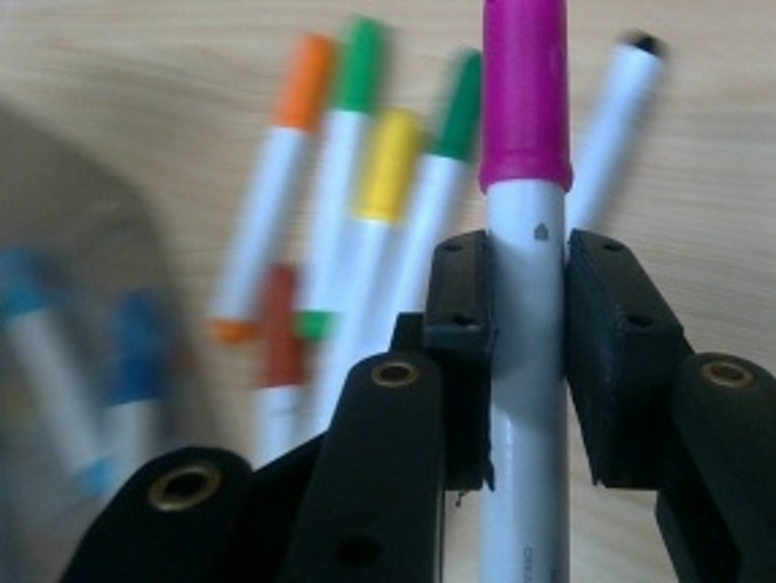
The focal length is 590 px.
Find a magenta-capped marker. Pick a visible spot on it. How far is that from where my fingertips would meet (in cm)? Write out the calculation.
Where the fingertips would meet: at (515, 291), depth: about 11.2 cm
Magenta-capped marker: at (525, 136), depth: about 10.3 cm
Forward = object depth - fingertip depth = 10.3 - 11.2 = -0.9 cm
Right of the fingertips: about 0.1 cm
Down from the fingertips: about -2.8 cm
Distance = sqrt(forward^2 + right^2 + down^2) = sqrt((-0.9)^2 + 0.1^2 + (-2.8)^2) = 2.9 cm
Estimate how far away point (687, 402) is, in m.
0.068
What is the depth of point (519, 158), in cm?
10.2
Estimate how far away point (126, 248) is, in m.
0.270
